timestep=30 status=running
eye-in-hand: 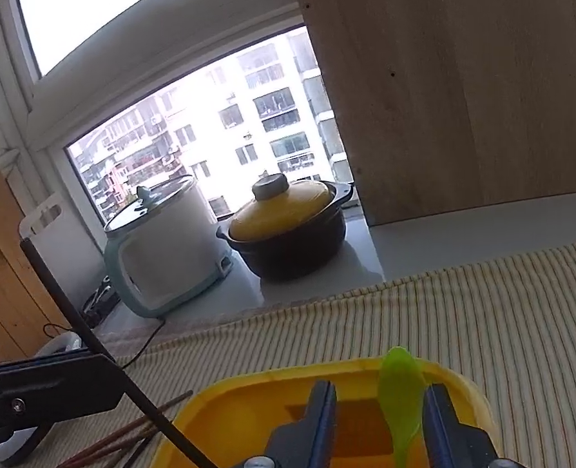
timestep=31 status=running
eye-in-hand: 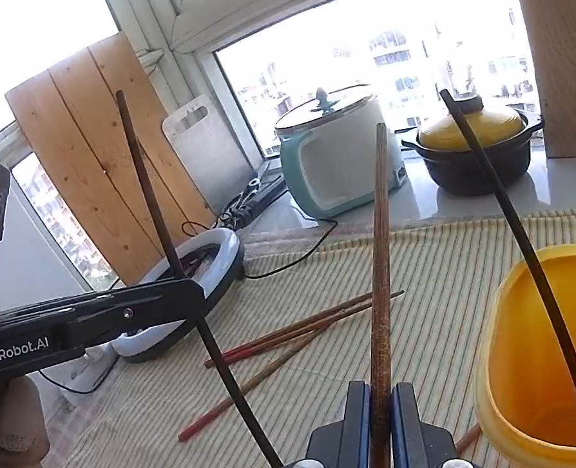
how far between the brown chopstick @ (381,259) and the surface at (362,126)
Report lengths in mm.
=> 423 millimetres
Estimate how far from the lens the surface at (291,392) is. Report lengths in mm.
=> 350 millimetres
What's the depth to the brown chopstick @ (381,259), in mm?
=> 150 millimetres
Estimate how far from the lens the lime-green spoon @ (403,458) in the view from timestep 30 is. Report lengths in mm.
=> 148 millimetres
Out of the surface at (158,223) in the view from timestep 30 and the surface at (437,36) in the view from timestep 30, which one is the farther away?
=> The surface at (158,223) in the view from timestep 30
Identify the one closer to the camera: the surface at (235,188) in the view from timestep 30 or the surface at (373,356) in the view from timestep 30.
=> The surface at (373,356) in the view from timestep 30
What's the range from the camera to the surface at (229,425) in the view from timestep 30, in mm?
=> 186 millimetres
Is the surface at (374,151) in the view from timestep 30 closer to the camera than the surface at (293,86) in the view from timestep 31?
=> Yes
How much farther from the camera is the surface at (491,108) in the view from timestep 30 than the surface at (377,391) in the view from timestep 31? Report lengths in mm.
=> 338 millimetres
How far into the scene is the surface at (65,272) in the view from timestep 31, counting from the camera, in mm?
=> 586 millimetres
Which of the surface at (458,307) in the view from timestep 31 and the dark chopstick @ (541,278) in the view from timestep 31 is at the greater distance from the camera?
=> The surface at (458,307) in the view from timestep 31
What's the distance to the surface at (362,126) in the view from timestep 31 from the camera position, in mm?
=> 536 millimetres
